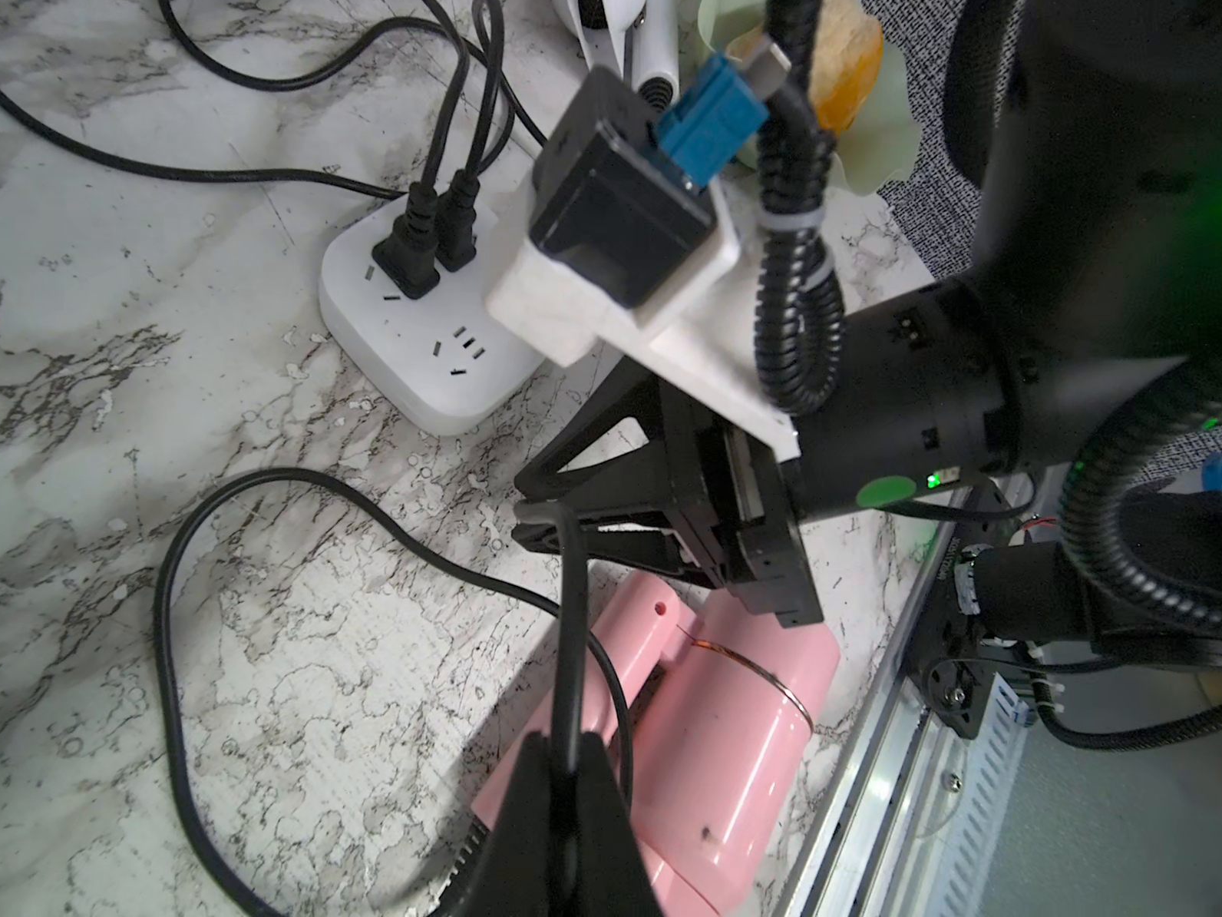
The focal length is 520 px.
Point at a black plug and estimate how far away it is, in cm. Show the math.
Location: (454, 211)
Opposite edges: (453, 271), (458, 171)
Apparent span = √((458 - 453)² + (271 - 171)²) = 100 px
Physical span ≈ 4.1 cm
Distance = focal length × physical span / apparent span = 520 × 4.1 / 100 = 21.3 cm
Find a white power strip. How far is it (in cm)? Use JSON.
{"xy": [444, 362], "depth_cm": 22.7}
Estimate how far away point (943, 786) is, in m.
0.333
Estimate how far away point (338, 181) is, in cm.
24.9
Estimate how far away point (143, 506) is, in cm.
19.3
